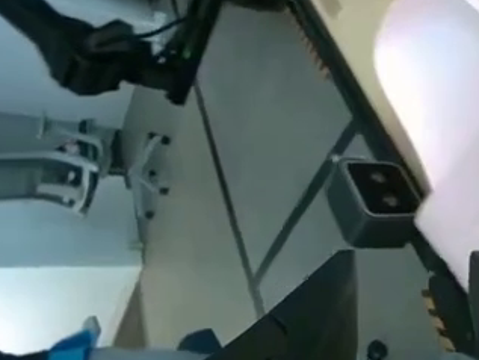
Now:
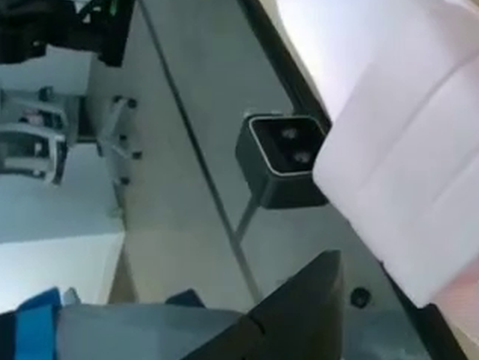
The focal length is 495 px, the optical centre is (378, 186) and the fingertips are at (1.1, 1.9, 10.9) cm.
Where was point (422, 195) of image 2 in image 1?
out of view
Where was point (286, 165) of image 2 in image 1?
[379, 207]
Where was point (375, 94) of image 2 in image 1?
out of view
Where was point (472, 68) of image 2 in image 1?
out of view
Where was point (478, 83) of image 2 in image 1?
out of view
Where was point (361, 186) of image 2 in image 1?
[469, 232]
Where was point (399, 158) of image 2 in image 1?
out of view
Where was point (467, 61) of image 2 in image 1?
out of view
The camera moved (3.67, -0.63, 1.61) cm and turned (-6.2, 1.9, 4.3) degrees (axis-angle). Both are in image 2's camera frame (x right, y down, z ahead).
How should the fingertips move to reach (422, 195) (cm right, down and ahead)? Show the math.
Match in image 1: out of view, so can't triangulate
Depth: about 16.9 cm
Right of the camera = (x - centre x) * depth / focal length = (422 - 378) * 16.9 / 495 = 1.5 cm
Down from the camera = (y - centre y) * depth / focal length = (195 - 186) * 16.9 / 495 = 0.3 cm
Offset = (right, down, depth) - fingertips = (1.5, 0.3, 16.9) - (1.1, 1.9, 10.9) = (0.4, -1.6, 6.0) cm
Would closing now pinch that exact spot? no
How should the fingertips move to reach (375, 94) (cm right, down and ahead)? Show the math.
Match in image 1: out of view, so can't triangulate
Depth: about 17.1 cm
Right of the camera = (x - centre x) * depth / focal length = (375 - 378) * 17.1 / 495 = -0.1 cm
Down from the camera = (y - centre y) * depth / focal length = (94 - 186) * 17.1 / 495 = -3.2 cm
Offset = (right, down, depth) - fingertips = (-0.1, -3.2, 17.1) - (1.1, 1.9, 10.9) = (-1.2, -5.1, 6.2) cm
Would closing now pinch that exact spot? no
